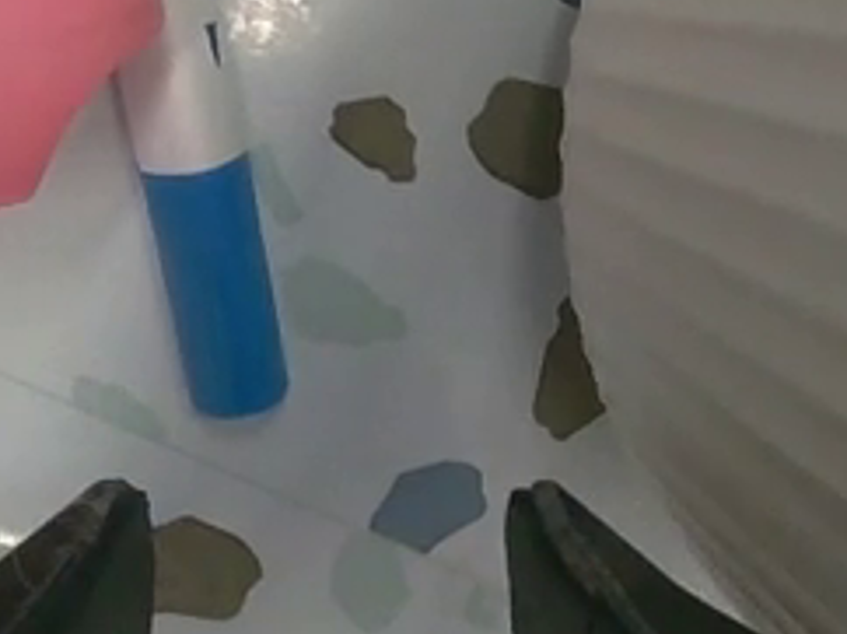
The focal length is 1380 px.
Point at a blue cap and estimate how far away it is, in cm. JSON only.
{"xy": [204, 208], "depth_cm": 15.7}
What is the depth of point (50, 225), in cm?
16.4
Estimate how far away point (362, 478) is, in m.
0.18
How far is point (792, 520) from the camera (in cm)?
9.9
